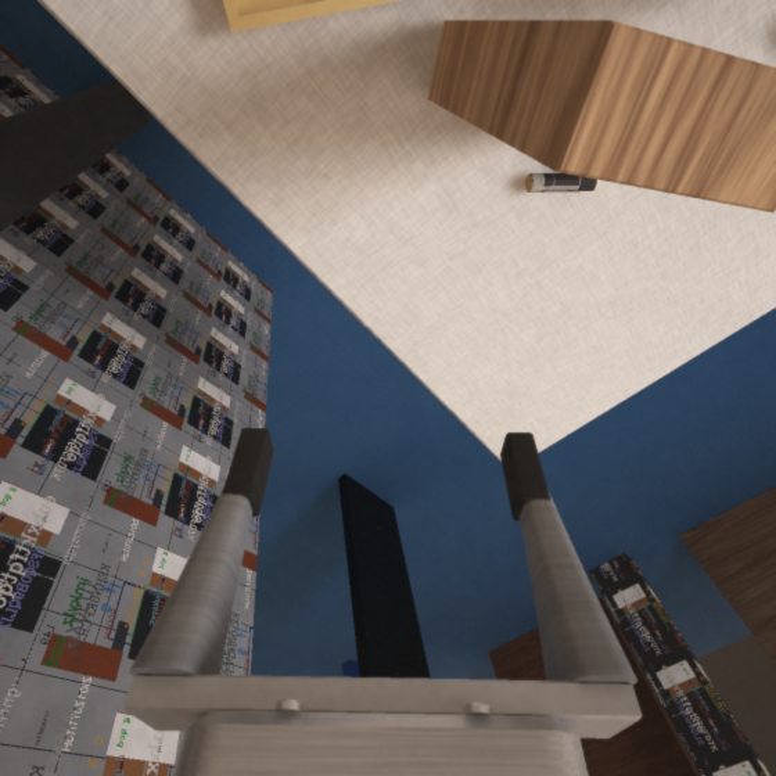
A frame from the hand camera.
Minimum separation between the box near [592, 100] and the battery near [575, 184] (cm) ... 2.3 cm
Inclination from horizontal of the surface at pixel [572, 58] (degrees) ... 90°
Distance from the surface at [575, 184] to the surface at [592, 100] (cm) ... 17.7 cm
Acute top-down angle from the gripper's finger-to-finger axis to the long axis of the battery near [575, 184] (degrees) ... 1°
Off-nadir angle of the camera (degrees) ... 39°
